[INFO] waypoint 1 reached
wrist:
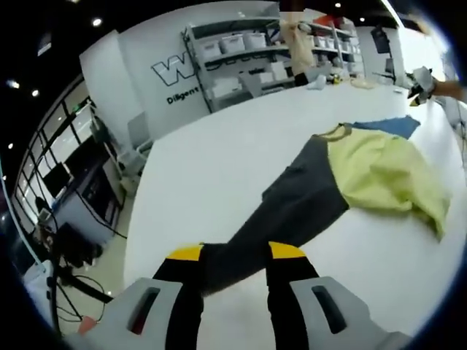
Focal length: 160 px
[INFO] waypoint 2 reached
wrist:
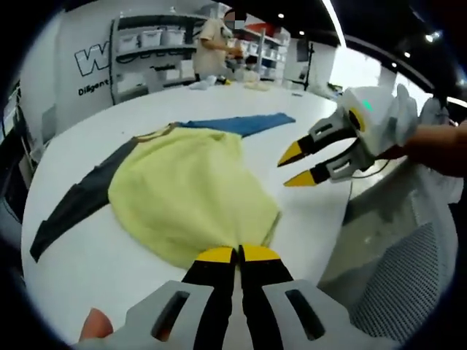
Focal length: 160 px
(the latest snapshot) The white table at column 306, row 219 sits 0.215 m from the camera.
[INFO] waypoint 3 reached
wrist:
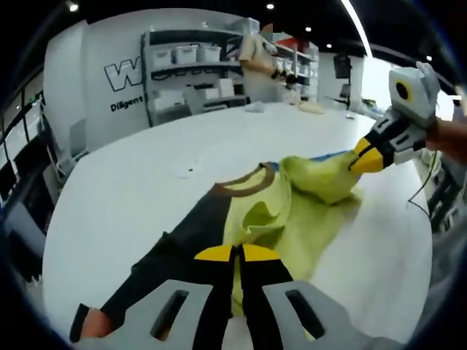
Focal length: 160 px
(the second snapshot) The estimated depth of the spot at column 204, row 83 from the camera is 0.903 m.
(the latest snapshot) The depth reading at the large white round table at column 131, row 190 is 0.295 m.
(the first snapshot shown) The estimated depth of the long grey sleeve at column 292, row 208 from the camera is 0.209 m.
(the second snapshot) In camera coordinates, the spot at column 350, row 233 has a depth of 0.184 m.
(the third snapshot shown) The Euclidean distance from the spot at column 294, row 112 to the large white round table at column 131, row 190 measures 0.977 m.
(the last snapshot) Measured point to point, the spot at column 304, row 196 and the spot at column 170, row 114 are 2.195 m apart.
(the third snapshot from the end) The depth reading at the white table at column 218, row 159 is 0.400 m.
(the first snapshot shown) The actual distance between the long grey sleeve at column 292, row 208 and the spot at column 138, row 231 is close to 0.306 m.
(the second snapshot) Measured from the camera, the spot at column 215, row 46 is 1.022 m away.
